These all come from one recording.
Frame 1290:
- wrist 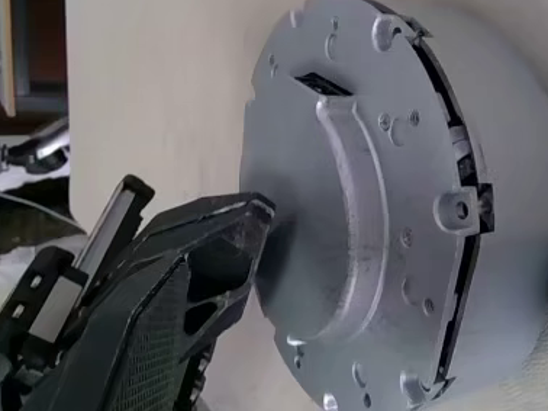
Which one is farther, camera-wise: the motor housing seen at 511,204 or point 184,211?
point 184,211
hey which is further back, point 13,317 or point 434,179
point 13,317
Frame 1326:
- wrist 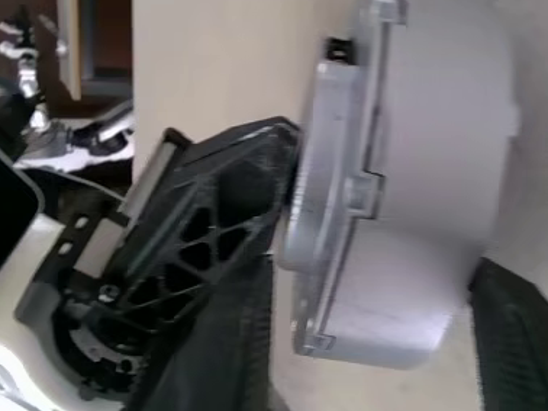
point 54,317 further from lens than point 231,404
yes
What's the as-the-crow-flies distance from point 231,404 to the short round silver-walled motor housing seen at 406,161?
0.041 m
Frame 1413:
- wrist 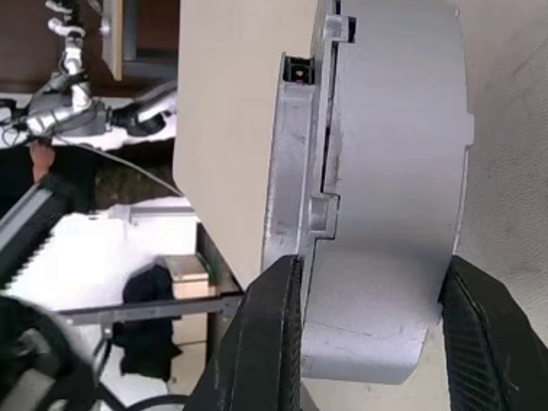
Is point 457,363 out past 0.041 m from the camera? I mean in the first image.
yes
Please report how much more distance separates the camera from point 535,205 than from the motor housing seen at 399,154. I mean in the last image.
0.057 m
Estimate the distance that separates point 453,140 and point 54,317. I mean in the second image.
0.119 m
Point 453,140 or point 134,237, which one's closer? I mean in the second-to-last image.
point 453,140
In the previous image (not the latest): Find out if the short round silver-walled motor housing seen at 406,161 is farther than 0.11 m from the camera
no
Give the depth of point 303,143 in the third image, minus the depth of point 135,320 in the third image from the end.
0.021 m
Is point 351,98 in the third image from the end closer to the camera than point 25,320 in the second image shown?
yes
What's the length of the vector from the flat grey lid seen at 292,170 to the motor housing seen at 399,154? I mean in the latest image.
0.020 m
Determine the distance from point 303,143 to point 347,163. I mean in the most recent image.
0.012 m
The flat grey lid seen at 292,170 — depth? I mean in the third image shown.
0.098 m
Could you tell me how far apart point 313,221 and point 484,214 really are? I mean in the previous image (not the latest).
0.026 m
